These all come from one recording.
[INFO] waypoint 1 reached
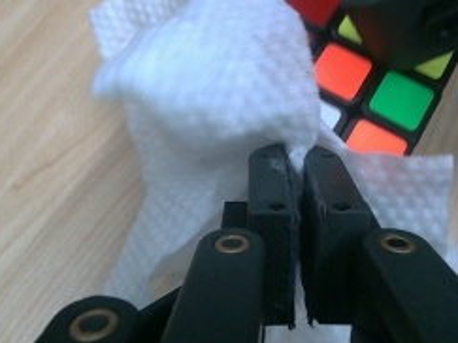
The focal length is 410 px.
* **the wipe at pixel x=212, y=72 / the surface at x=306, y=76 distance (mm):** 21
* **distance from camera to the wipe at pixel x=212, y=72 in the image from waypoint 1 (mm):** 88
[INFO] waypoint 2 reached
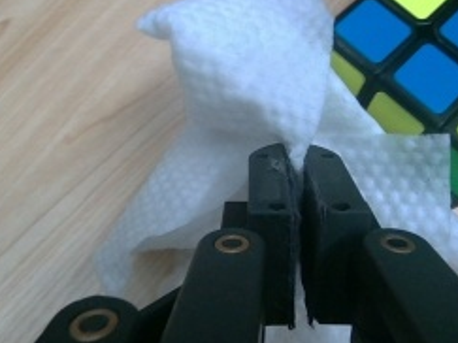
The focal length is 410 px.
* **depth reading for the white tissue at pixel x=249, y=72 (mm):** 84
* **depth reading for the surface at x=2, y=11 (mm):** 174
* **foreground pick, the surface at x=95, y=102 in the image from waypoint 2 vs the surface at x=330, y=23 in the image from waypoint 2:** surface at x=330, y=23 in the image from waypoint 2
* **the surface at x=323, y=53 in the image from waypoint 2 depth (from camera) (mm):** 89
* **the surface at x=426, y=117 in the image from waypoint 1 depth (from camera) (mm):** 107
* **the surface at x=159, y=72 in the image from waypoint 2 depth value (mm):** 161
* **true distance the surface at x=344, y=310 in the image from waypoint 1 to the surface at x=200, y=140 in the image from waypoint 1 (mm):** 46
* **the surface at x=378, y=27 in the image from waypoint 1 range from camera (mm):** 100
